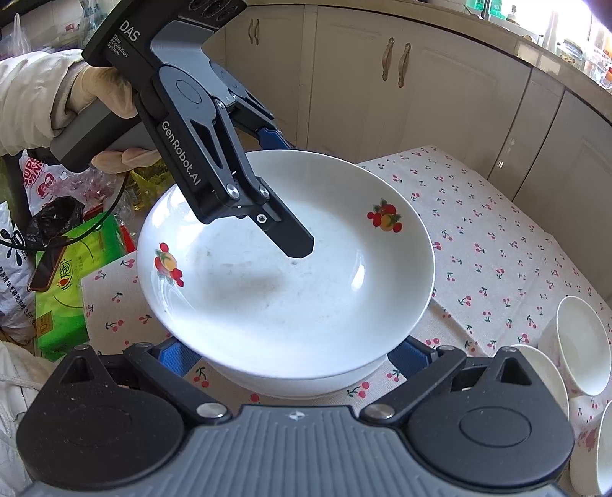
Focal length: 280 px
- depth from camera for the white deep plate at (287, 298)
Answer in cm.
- approx. 14.8 cm
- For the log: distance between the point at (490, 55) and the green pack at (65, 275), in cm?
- approx. 109.4 cm
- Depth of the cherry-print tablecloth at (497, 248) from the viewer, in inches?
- approx. 11.8 in
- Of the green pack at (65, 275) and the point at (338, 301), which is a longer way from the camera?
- the green pack at (65, 275)
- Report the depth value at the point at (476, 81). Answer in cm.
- approx. 47.5 cm
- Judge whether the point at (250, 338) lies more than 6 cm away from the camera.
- yes
